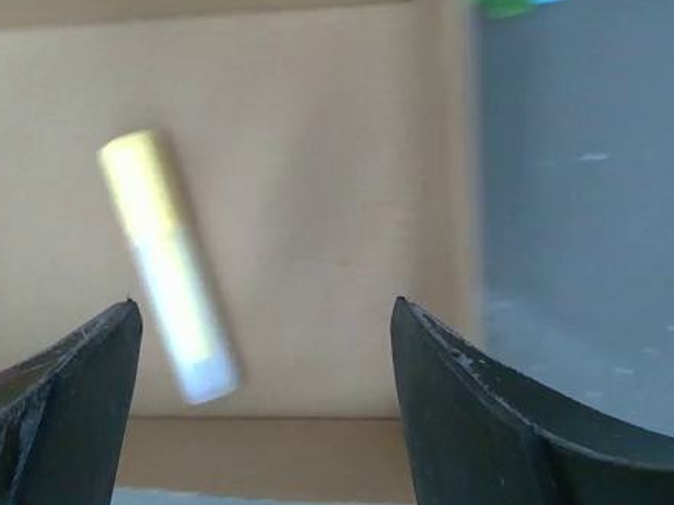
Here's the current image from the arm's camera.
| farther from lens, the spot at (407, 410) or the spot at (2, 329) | the spot at (2, 329) |
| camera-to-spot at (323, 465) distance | 0.240 m |
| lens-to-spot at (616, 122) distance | 0.255 m |
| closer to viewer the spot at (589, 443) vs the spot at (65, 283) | the spot at (589, 443) |
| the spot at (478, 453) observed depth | 0.092 m |
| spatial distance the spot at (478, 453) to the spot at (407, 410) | 0.045 m |
